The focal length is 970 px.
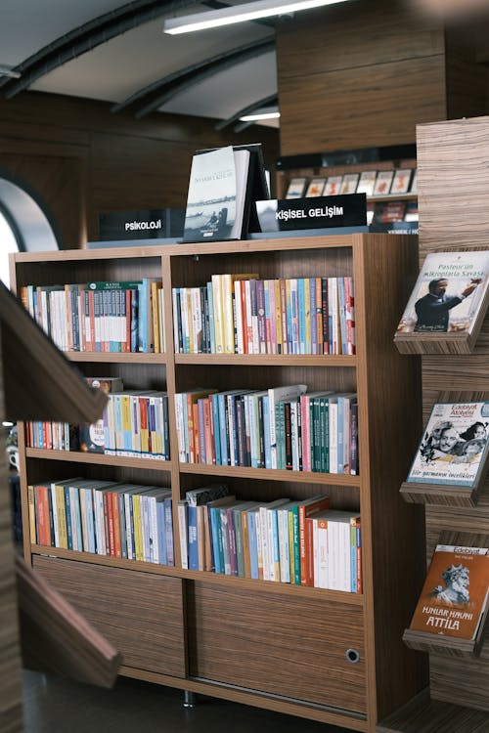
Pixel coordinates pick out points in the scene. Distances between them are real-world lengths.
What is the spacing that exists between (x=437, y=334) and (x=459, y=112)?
4576 millimetres

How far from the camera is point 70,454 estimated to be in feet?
13.5

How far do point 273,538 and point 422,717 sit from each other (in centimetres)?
79

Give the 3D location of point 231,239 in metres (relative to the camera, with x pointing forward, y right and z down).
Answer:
(3.63, -0.05, -0.48)

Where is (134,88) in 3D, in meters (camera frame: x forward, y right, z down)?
(9.34, -1.06, -2.69)

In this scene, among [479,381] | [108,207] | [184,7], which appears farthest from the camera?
[108,207]

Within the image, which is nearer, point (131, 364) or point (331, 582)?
point (331, 582)

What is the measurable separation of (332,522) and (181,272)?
44.5 inches

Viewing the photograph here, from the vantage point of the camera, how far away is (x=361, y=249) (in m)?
3.19

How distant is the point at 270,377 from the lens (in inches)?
155

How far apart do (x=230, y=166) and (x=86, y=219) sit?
5.97m

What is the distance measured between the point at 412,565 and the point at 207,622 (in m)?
0.84

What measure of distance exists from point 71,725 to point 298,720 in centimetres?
86

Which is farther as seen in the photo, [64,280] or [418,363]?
[64,280]

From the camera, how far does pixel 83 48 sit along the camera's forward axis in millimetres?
7477

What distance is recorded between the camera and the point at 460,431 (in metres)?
3.06

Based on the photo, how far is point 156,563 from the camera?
12.7 ft

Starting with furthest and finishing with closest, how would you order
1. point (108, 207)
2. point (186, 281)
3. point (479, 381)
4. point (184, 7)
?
point (108, 207) > point (184, 7) > point (186, 281) > point (479, 381)

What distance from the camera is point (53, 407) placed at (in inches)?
48.8

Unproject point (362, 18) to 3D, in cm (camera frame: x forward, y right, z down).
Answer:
(729, 89, -263)

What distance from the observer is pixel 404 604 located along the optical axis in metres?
3.46

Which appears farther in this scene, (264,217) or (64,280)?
(64,280)

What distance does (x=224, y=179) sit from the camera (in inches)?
146
